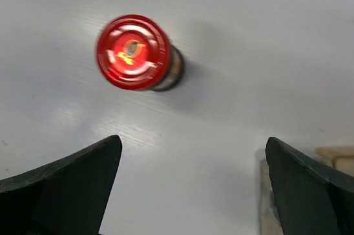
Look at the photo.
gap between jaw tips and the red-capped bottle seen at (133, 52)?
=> 10.7 cm
